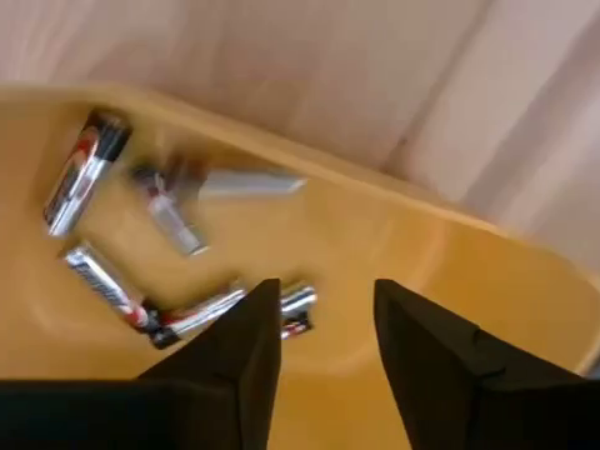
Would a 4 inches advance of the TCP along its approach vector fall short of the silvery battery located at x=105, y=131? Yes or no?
No
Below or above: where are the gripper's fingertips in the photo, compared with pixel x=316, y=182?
The gripper's fingertips appear below pixel x=316, y=182 in the photo.
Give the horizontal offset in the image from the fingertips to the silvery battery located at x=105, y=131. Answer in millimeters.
It's 77 millimeters to the left.
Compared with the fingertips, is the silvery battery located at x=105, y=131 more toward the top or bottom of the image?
The silvery battery located at x=105, y=131 is closer to the top edge than the fingertips.
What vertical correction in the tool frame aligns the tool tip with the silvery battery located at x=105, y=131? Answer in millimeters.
It's 39 millimeters up.
